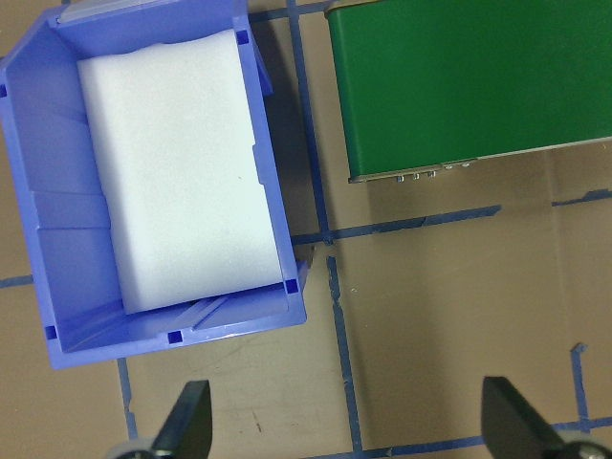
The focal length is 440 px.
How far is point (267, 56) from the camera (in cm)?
46.6
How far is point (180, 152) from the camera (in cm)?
43.3
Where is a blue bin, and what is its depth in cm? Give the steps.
Pixel: (88, 327)
Endpoints: (17, 196), (270, 148)
Apparent size = √((270 − 17)² + (196 − 148)²) = 258 px
Real size ≈ 20.1 cm
Distance from the camera = focal length × real size ÷ apparent size = 440 × 20.1 ÷ 258 = 34.3 cm
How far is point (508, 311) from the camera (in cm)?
46.1
